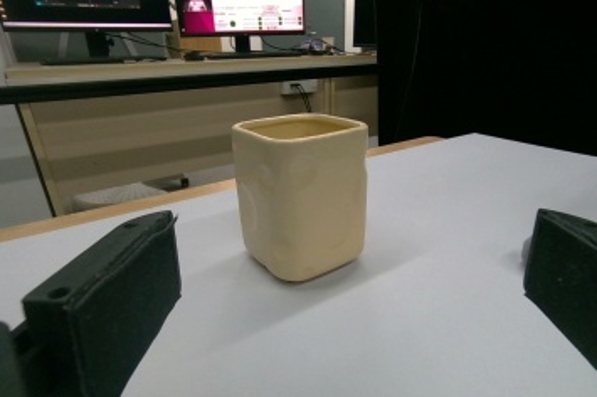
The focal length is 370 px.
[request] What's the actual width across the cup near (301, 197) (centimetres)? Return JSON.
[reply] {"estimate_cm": 9.7}
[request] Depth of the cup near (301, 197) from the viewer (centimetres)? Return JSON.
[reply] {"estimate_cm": 24.0}
